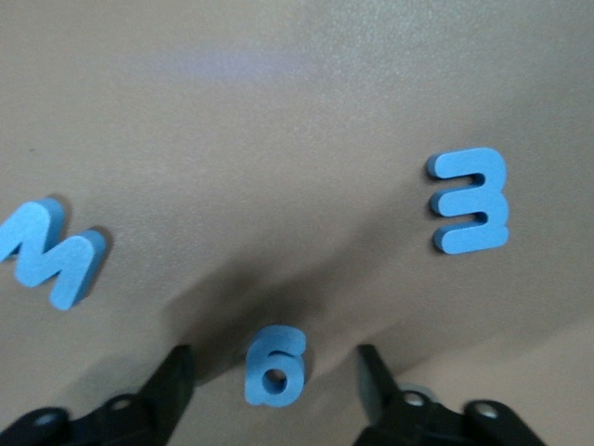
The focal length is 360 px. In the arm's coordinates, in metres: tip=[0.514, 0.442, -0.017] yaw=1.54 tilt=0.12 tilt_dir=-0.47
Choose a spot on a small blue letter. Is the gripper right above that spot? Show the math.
Small blue letter: at (274, 375)
Going straight down, the gripper lands at: (275, 355)
Gap right in the image ~ 0.001 m
Gap up in the image ~ 0.001 m
Image right, in the arm's axes = (cos(yaw), sin(yaw)) = (cos(1.54), sin(1.54)) = (0.031, 1.000)
Image up, in the arm's axes = (-sin(yaw), cos(yaw)) = (-1.000, 0.031)
Move = gap right * image right + gap up * image up = 0.001 * (0.031, 1.000) + 0.001 * (-1.000, 0.031) = (-0.001, 0.001) m
Target = tip + move = (0.514, 0.442) + (-0.001, 0.001) = (0.513, 0.443) m
Length of the move = sqrt((-0.001)**2 + 0.001**2) = 0.001 m
Lined up (within 0.02 m)? 0.001 < 0.02, so yes
